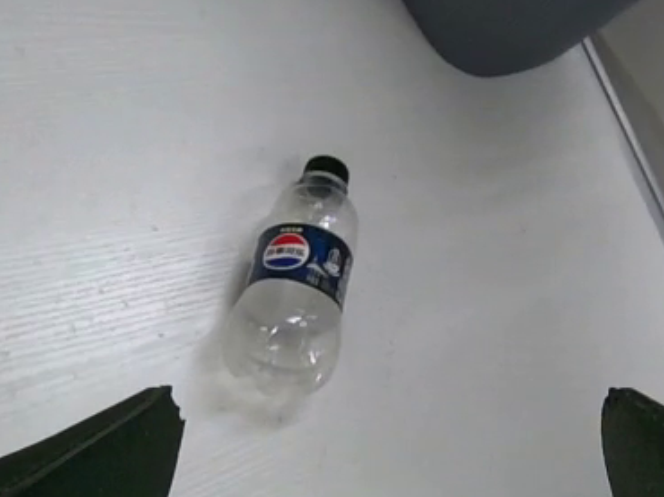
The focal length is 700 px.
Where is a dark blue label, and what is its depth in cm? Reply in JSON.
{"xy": [304, 259], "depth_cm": 38.7}
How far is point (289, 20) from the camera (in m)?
0.505
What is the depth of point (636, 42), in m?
0.743
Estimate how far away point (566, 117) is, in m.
0.655
